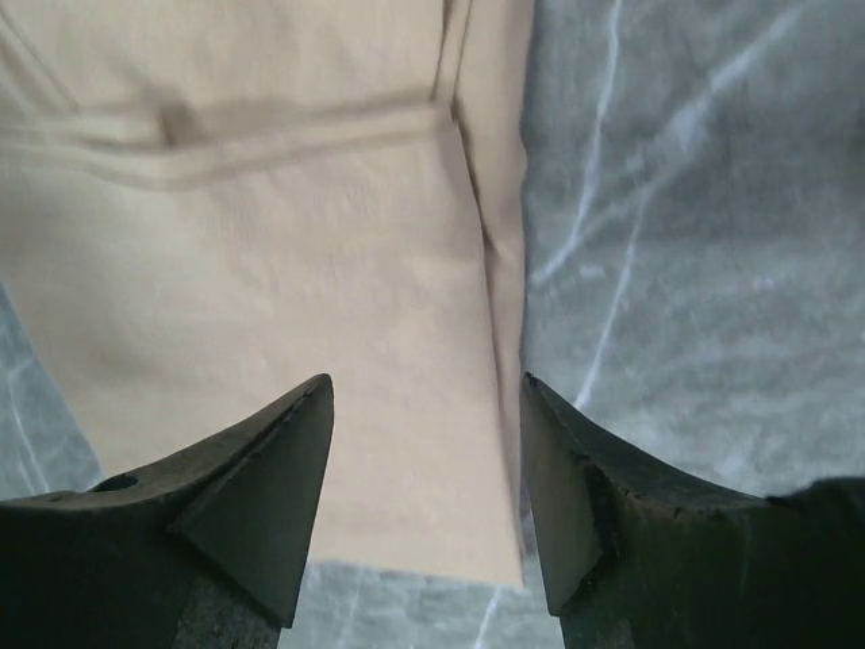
### gripper to the tan cloth at pixel x=241, y=215: go left or go right? Reply in plain English.
From what I can see, left.

### Checking: how far is the tan cloth at pixel x=241, y=215 from my camera right now? Reply in plain English.
Depth: 202 mm.

